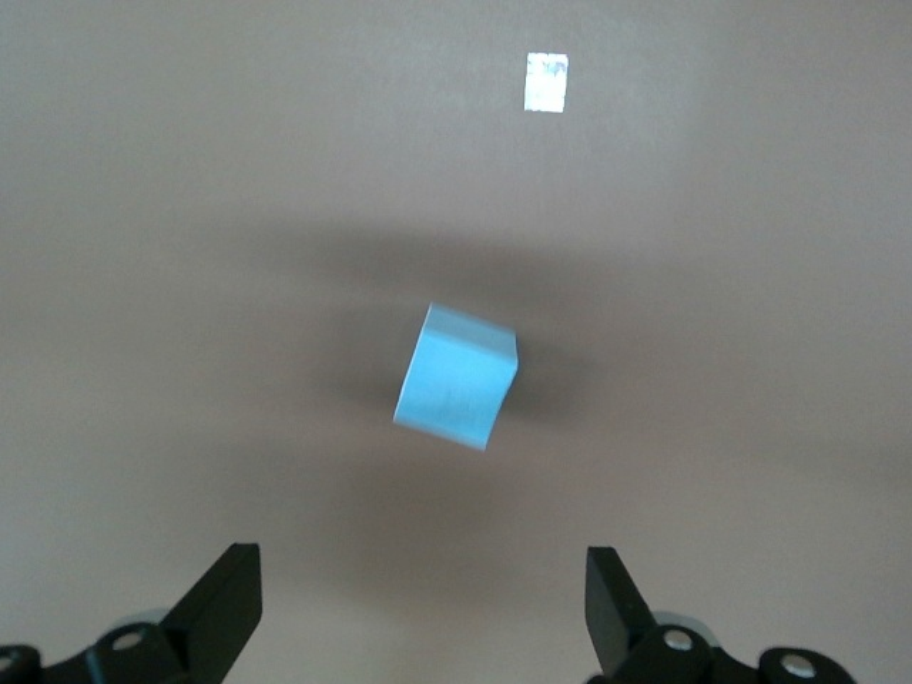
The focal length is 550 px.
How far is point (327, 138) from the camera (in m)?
0.341
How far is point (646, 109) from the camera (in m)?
0.329
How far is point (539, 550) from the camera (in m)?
0.446
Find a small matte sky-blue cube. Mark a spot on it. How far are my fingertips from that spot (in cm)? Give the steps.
Where the fingertips would meet: at (425, 557), depth ≈ 16.4 cm
Small matte sky-blue cube: at (463, 364), depth ≈ 33.1 cm
Forward = object depth - fingertip depth = 33.1 - 16.4 = 16.7 cm
Right of the fingertips ≈ 1.2 cm
Down from the fingertips ≈ -5.3 cm
Straight-line distance = sqrt(forward^2 + right^2 + down^2) = sqrt(16.7^2 + 1.2^2 + (-5.3)^2) = 17.6 cm
